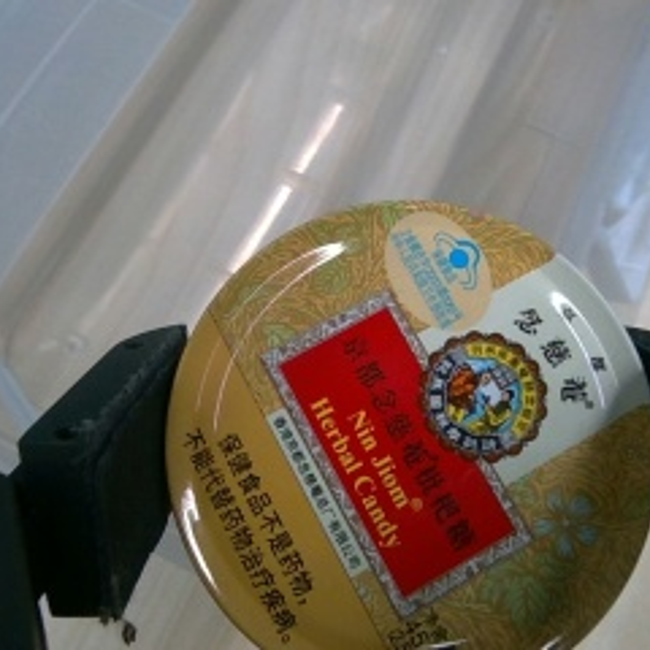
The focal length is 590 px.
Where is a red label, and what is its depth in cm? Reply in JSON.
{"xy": [431, 513], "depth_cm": 7.7}
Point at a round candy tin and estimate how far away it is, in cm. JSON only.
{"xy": [410, 445], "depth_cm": 7.8}
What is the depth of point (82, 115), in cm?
27.6
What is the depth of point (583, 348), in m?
0.080
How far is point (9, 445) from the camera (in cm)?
23.2
